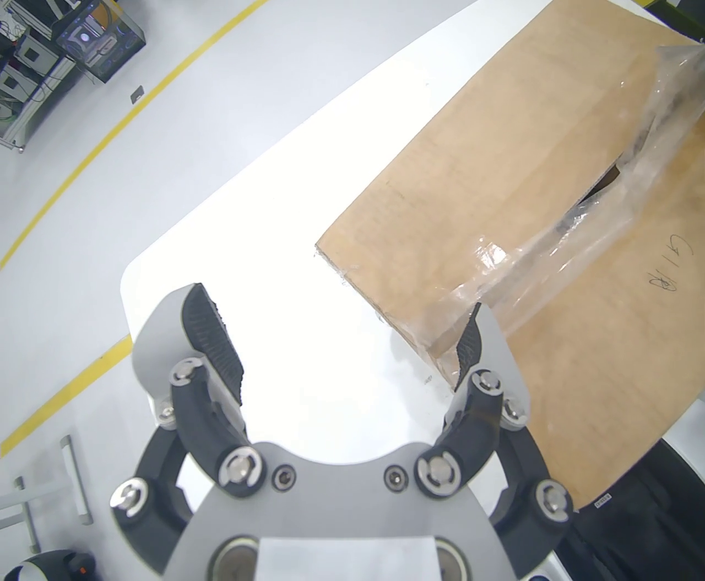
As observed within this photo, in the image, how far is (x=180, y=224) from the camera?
482 mm

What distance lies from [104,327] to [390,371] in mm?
1740

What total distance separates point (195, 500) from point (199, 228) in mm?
443

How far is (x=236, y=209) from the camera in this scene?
1.474 feet

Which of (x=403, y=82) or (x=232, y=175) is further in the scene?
(x=232, y=175)

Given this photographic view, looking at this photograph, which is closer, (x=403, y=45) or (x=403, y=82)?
(x=403, y=82)

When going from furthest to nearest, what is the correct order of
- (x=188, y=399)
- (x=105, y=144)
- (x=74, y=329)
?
(x=105, y=144) > (x=74, y=329) > (x=188, y=399)

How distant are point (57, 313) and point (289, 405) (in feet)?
6.90

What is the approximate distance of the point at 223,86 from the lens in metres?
1.48

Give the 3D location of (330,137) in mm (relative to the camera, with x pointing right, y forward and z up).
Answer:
(-20, 415, 251)

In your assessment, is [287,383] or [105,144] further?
[105,144]

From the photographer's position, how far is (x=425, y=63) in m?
0.39

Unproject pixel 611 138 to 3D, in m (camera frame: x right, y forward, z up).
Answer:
(0.179, 0.158, 0.104)

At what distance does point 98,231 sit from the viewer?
1564mm

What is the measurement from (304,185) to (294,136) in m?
0.10

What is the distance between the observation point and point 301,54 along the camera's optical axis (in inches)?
53.54

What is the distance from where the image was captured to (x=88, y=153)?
177.7 cm

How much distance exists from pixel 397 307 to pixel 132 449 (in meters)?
1.63

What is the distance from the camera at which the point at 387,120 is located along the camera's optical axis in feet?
1.28

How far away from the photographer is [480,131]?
185 mm

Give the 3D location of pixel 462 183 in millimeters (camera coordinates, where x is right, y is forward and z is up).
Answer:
(84, 183, 78)

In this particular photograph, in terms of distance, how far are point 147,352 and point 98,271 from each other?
198.7 cm

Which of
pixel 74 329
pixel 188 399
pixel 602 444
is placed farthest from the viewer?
pixel 74 329
